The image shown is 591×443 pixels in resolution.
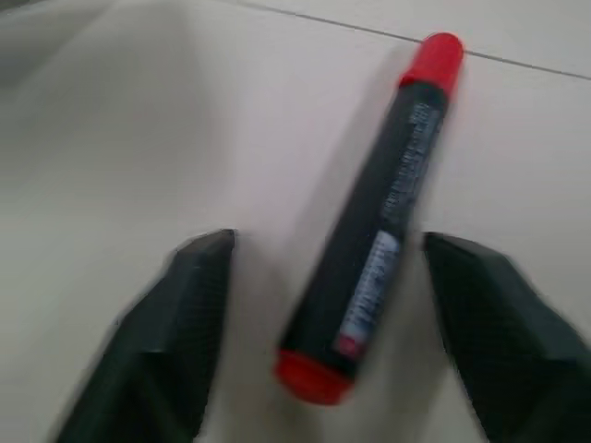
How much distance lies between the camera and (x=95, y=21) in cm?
16.0

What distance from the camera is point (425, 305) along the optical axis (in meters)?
0.10

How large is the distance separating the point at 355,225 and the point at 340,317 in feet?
0.08

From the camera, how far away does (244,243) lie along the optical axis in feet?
0.34

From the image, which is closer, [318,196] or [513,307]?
[513,307]

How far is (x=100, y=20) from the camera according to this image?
0.16m

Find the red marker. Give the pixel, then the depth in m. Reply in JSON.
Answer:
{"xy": [383, 222], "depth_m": 0.090}

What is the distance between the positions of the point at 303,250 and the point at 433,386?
46mm

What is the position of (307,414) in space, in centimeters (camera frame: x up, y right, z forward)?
(-4.5, 0.4, 8.3)

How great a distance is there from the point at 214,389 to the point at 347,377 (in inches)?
1.23

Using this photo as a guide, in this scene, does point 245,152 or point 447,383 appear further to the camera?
point 245,152

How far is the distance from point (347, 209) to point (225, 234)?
3.3 cm

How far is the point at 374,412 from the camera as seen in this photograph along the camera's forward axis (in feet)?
0.27

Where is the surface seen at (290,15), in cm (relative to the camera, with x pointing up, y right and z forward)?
(8.9, 0.0, 15.7)

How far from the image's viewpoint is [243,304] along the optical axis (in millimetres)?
95

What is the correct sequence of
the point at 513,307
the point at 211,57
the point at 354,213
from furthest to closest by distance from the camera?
the point at 211,57, the point at 354,213, the point at 513,307

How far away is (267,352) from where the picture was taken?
0.09 metres

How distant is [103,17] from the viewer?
0.528 ft
